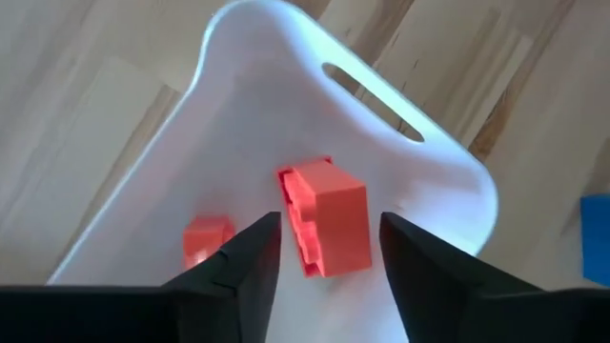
In a left-right flipped copy of this picture, which side would the red block near (327,228) be on relative to the blue block near (594,203), right or left? Answer in JSON.
=> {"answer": "right"}
In a left-right flipped copy of this picture, which side would the red block near (327,228) be on relative to the blue block near (594,203), right or left? Answer in JSON.
=> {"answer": "right"}
